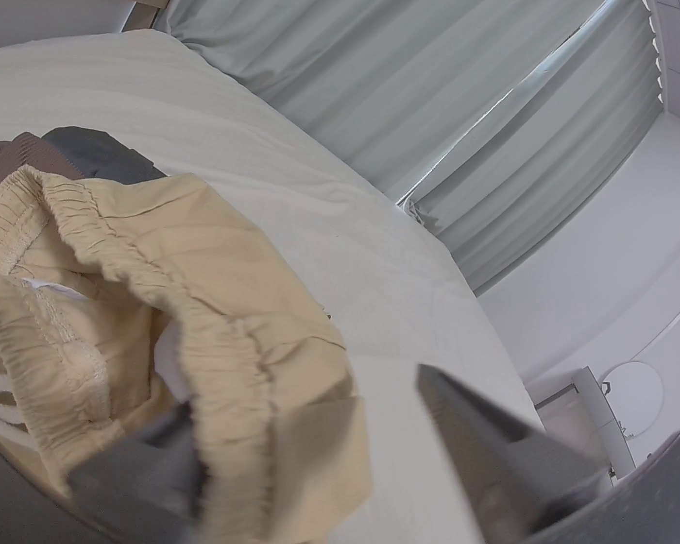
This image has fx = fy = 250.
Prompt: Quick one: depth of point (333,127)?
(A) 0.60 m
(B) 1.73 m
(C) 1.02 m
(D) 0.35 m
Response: C

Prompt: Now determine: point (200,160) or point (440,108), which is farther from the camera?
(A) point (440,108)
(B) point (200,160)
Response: A

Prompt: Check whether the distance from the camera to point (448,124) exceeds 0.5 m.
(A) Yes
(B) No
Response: A

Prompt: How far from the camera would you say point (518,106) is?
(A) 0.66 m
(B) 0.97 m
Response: B

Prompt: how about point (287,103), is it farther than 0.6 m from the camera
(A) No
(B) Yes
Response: B

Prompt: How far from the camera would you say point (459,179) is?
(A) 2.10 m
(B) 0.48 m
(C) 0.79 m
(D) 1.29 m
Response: D

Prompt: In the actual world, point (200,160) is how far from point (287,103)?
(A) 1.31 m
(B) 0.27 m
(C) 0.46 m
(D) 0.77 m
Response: D

